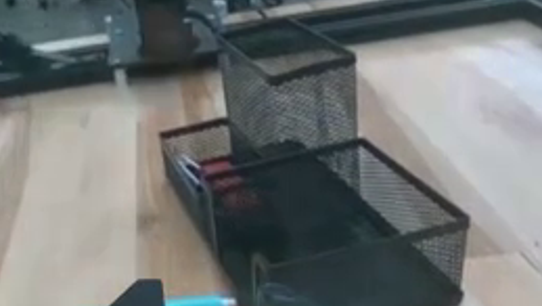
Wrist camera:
Prompt: I'd like to know the distance between the spot at (402, 141) and the spot at (499, 300). [millimetres]
Response: 187mm.

Prompt: Estimate the camera's range to the spot at (425, 103). [millimetres]
Response: 587mm.

Prompt: Distance of the spot at (499, 300) from the lens (millimetres)?
Response: 366mm.

Prompt: camera to the spot at (354, 254) distance pls
[millimetres]
Response: 339mm.

